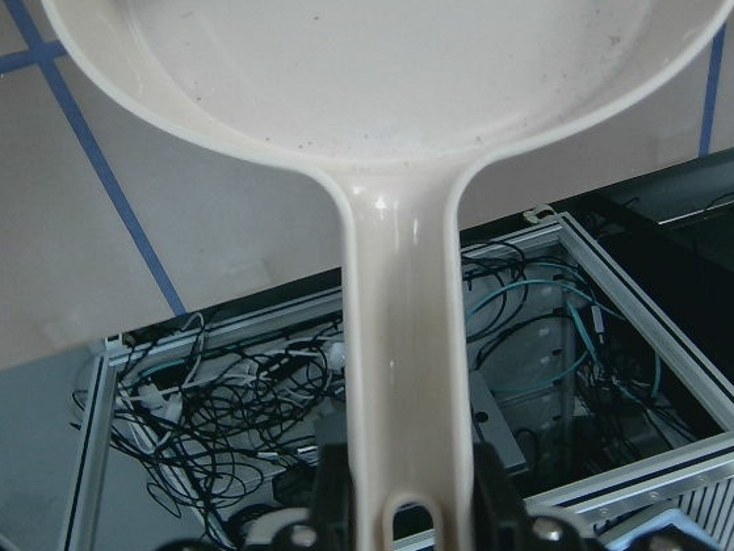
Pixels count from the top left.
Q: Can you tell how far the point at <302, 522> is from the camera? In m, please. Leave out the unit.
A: 0.117
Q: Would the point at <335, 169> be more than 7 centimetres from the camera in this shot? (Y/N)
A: Y.
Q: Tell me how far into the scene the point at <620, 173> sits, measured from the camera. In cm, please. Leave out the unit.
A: 56.9
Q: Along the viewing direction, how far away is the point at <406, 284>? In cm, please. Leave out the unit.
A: 15.2
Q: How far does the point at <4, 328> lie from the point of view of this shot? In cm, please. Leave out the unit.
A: 52.5
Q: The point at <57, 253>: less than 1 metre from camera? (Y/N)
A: Y.
